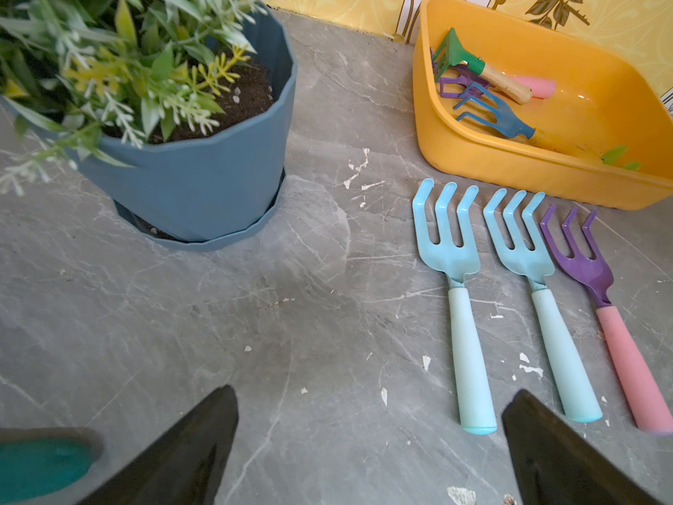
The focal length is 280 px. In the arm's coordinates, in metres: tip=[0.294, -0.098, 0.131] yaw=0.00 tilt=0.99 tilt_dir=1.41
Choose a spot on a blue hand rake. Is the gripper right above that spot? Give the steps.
Blue hand rake: at (454, 260)
Spot straight below the gripper: (324, 408)
Gap right in the image ≈ 0.117 m
Gap up in the image ≈ 0.119 m
Image right, in the arm's axes = (cos(yaw), sin(yaw)) = (cos(0.00), sin(0.00)) = (1.000, 0.000)
Image up, in the arm's axes = (-sin(yaw), cos(yaw)) = (0.000, 1.000)
Move = gap right · image right + gap up · image up = 0.117 · (1.000, 0.000) + 0.119 · (0.000, 1.000) = (0.117, 0.119) m
Goal = tip + move = (0.294, -0.098) + (0.117, 0.119) = (0.411, 0.021) m
Length of the move = √(0.117² + 0.119²) = 0.167 m
Lined up (within 0.02 m)? 0.167 ≥ 0.02, so no
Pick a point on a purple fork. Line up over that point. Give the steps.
Purple fork: at (589, 270)
Spot straight below the gripper: (324, 408)
Gap right in the image ≈ 0.279 m
Gap up in the image ≈ 0.124 m
Image right, in the arm's axes = (cos(yaw), sin(yaw)) = (cos(0.00), sin(0.00)) = (1.000, 0.000)
Image up, in the arm's axes = (-sin(yaw), cos(yaw)) = (0.000, 1.000)
Move = gap right · image right + gap up · image up = 0.279 · (1.000, 0.000) + 0.124 · (0.000, 1.000) = (0.279, 0.124) m
Goal = tip + move = (0.294, -0.098) + (0.279, 0.124) = (0.573, 0.026) m
Length of the move = √(0.279² + 0.124²) = 0.305 m
Lined up already (within 0.02 m)? 0.305 ≥ 0.02, so no
